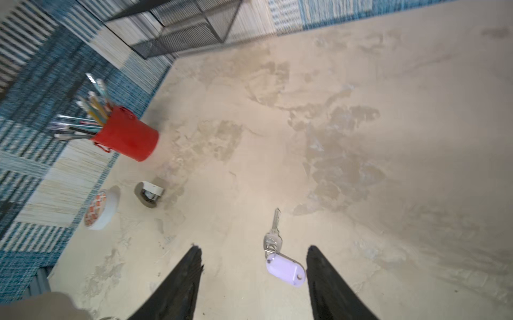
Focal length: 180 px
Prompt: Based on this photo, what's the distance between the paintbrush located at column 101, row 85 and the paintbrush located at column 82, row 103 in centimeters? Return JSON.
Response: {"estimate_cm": 6.2}

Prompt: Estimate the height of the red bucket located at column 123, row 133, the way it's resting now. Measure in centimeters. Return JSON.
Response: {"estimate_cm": 10.5}

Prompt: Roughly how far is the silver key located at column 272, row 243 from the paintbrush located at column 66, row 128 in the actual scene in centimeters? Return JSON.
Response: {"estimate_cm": 46.9}

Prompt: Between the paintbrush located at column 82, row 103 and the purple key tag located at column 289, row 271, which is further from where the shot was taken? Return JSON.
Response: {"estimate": "paintbrush"}

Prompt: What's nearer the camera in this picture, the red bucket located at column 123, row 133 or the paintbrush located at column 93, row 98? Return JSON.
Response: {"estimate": "paintbrush"}

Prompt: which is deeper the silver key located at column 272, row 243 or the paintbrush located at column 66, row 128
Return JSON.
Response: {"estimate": "paintbrush"}

